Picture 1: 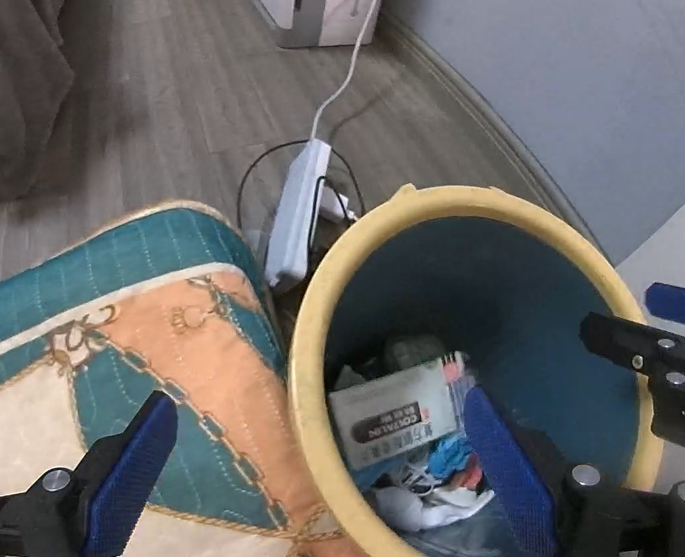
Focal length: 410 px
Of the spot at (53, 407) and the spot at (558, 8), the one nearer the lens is the spot at (53, 407).
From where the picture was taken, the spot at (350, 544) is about 17 centimetres away.
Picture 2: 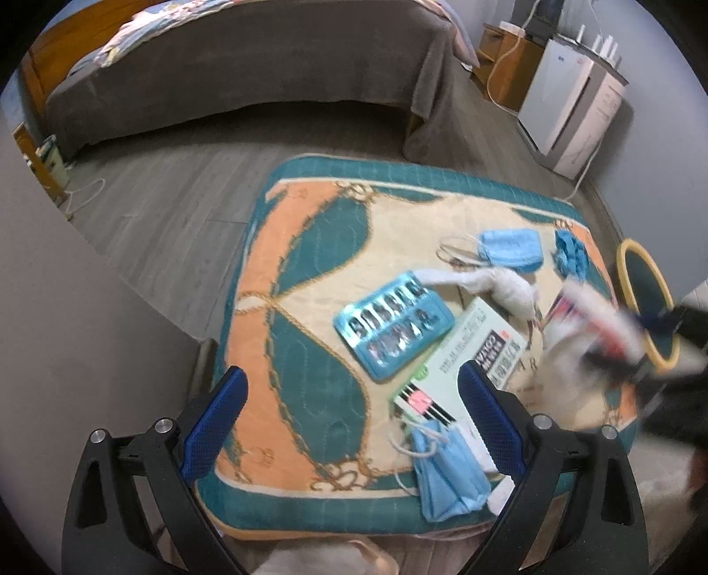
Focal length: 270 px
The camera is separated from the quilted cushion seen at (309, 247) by 27 centimetres.
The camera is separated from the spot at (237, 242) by 55 centimetres.
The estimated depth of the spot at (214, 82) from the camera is 57 centimetres.
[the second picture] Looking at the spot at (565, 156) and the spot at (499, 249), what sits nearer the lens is the spot at (499, 249).
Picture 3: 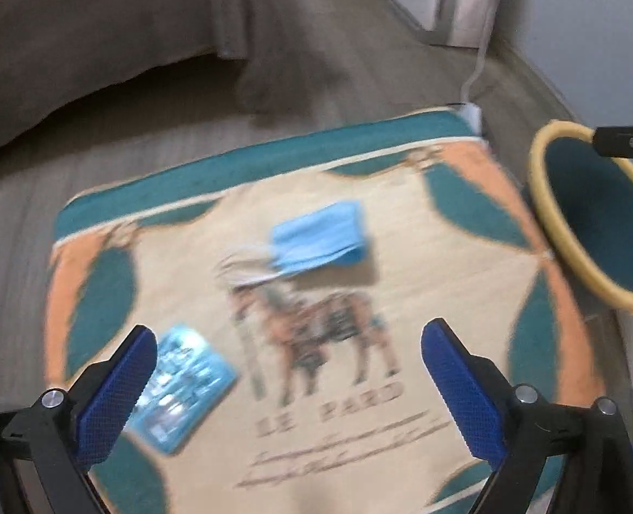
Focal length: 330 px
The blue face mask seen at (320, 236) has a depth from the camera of 27 centimetres.
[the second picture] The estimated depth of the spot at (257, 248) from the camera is 27 centimetres.
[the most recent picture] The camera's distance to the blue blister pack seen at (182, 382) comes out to 23 centimetres.
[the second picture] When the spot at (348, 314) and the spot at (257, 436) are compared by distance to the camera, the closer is the spot at (257, 436).
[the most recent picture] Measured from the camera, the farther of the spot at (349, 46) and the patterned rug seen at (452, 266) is the spot at (349, 46).
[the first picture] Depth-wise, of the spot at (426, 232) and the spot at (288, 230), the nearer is the spot at (426, 232).
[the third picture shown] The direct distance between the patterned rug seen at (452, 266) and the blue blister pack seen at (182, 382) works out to 25 centimetres.
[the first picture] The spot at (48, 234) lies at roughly 48 centimetres from the camera.
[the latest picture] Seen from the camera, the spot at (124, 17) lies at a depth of 47 centimetres.
